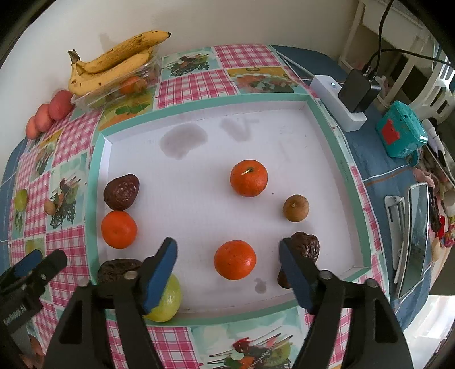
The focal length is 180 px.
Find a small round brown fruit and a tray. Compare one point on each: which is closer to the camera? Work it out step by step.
Small round brown fruit: pixel (296, 208), depth ≈ 15.2 cm
Tray: pixel (182, 151), depth ≈ 19.6 cm
Compare the depths: 15.2 < 19.6
Closer to the camera: small round brown fruit
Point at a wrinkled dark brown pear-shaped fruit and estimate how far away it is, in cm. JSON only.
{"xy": [121, 191], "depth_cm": 15.3}
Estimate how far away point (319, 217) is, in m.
0.170
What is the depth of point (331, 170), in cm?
18.5
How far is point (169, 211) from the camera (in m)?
0.175
